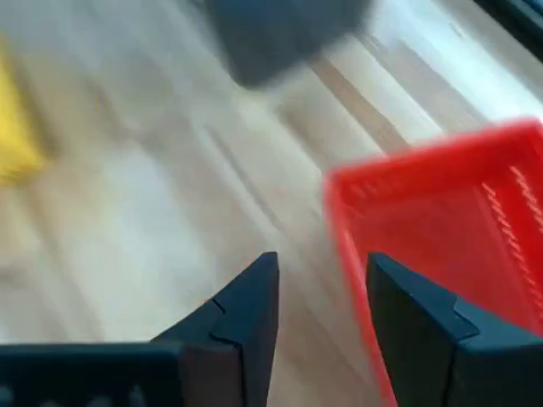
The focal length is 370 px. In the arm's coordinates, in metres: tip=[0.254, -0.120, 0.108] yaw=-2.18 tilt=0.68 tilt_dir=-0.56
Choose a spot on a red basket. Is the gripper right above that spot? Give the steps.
Red basket: pixel (483, 231)
Spot straight below the gripper: (313, 297)
Error right in the image ≈ 0.109 m
Error up in the image ≈ 0.041 m
Image right, in the arm's axes = (cos(yaw), sin(yaw)) = (cos(-2.18), sin(-2.18)) = (-0.572, -0.820)
Image up, in the arm's axes = (-sin(yaw), cos(yaw)) = (0.820, -0.572)
Move = error right · image right + error up · image up = 0.109 · (-0.572, -0.820) + 0.041 · (0.820, -0.572) = (-0.029, -0.113) m
Target = tip + move = (0.254, -0.120) + (-0.029, -0.113) = (0.225, -0.233) m
Length of the move = √((-0.029)² + (-0.113)²) = 0.117 m
Lined up (within 0.02 m)? 0.117 ≥ 0.02, so no
